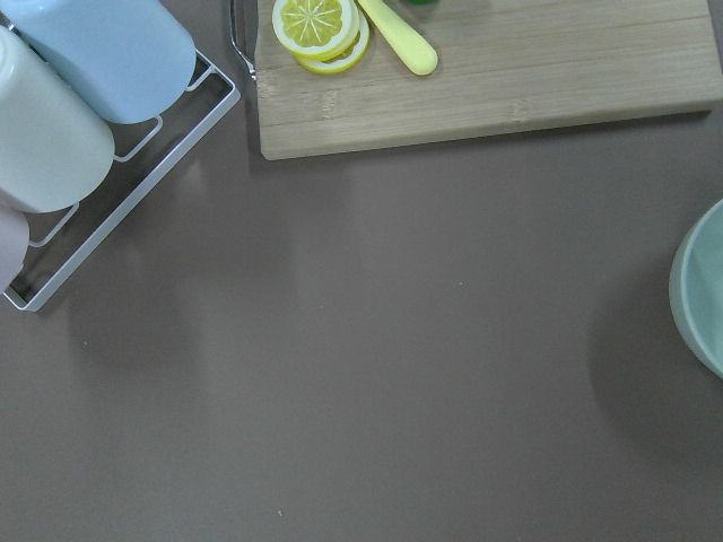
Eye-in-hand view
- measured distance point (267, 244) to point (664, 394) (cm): 29.3
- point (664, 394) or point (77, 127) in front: point (77, 127)
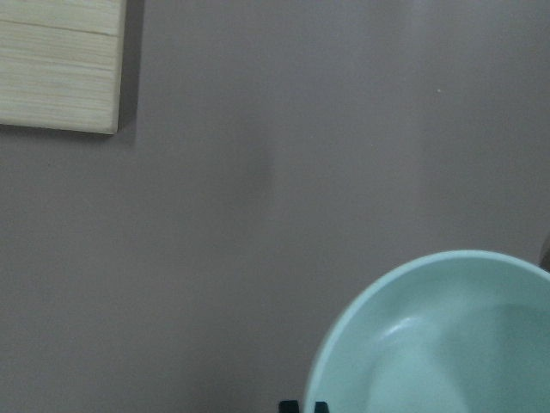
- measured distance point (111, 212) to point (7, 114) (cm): 9.1
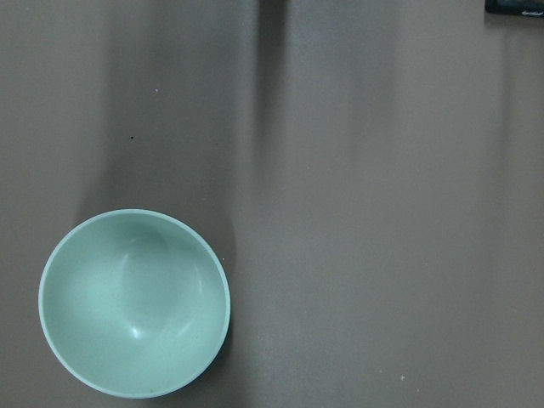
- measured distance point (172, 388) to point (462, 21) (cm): 36.1
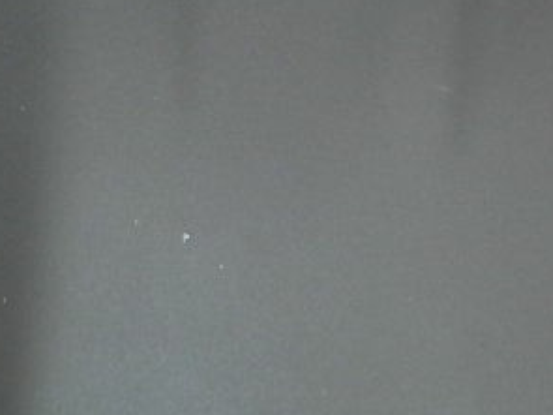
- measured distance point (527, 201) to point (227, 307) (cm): 12.1
